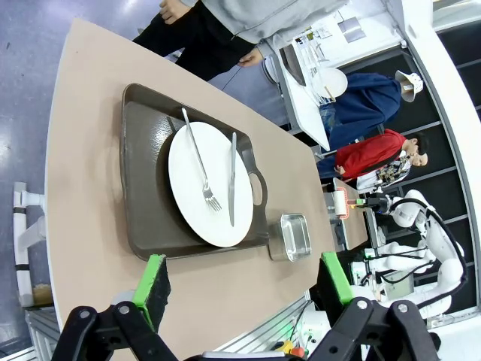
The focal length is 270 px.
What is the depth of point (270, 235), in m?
0.685
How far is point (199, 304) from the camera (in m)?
0.438
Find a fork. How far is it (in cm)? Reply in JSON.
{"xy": [211, 201], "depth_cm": 52.1}
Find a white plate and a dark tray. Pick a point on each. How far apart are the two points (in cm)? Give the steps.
White plate: pixel (331, 78), depth ≈ 184.5 cm
Dark tray: pixel (158, 229), depth ≈ 41.0 cm
Gap in the image plane ≈ 117.7 cm
Depth gap = 184.5 - 41.0 = 143.5 cm
Straight-line distance = sqrt(gap in the image plane^2 + depth gap^2) = sqrt(117.7^2 + 143.5^2) = 185.6 cm
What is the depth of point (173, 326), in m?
0.377
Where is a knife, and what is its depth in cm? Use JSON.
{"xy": [234, 135], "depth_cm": 62.6}
